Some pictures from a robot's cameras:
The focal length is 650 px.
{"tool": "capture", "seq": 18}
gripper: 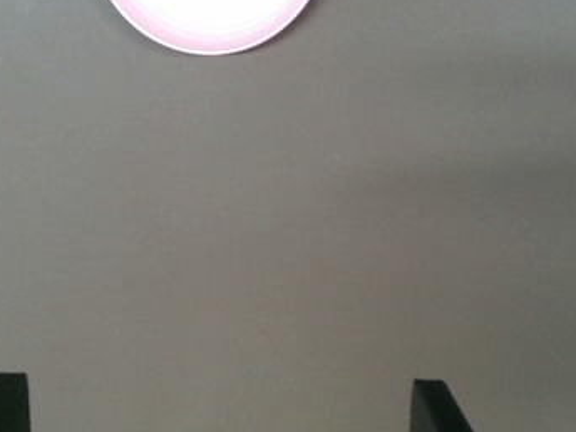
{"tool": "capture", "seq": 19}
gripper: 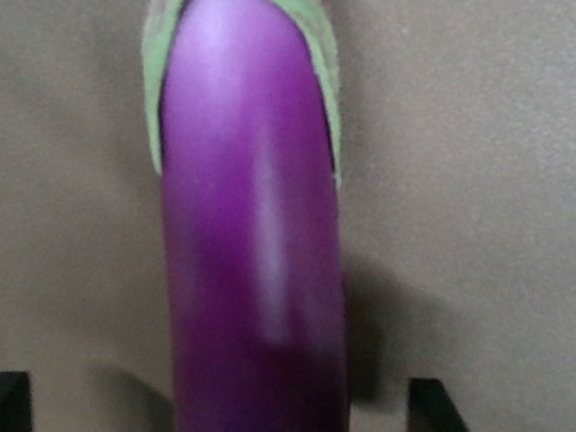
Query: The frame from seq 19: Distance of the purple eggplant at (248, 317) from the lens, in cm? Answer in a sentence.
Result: Relative to the camera, the purple eggplant at (248, 317) sits at a depth of 12.1cm.
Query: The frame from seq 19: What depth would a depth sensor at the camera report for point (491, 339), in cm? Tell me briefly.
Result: Point (491, 339) sits 15.6cm from the camera.
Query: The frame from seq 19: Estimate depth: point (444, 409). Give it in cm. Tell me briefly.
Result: The depth of point (444, 409) is 13.8cm.
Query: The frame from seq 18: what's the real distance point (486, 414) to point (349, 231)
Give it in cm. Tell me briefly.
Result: The real-world distance between point (486, 414) and point (349, 231) is approximately 24.3cm.
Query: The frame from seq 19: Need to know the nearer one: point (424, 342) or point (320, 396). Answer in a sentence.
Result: Measured from the camera, the closer of point (424, 342) and point (320, 396) is point (320, 396).
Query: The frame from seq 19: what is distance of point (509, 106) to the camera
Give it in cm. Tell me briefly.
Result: The depth at point (509, 106) is 14.1cm.
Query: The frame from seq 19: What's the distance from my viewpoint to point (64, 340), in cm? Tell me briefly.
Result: Point (64, 340) lies at roughly 16.4cm from the camera.
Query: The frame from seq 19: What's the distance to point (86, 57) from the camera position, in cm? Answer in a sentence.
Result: Seen from the camera, point (86, 57) lies at a depth of 14.4cm.
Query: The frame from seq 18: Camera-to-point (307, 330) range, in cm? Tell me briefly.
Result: Point (307, 330) appears at a camera distance of 65.5cm.
